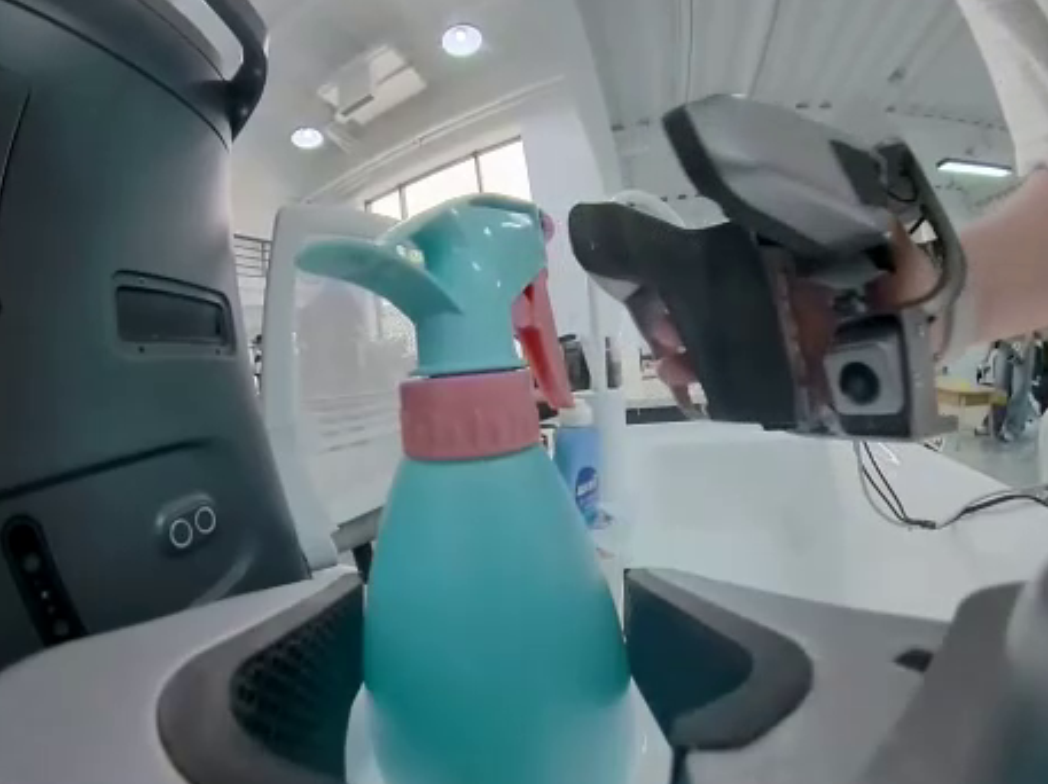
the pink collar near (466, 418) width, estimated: 2.0 centimetres
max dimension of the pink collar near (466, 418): 3.4 centimetres
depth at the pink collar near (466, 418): 8.1 centimetres
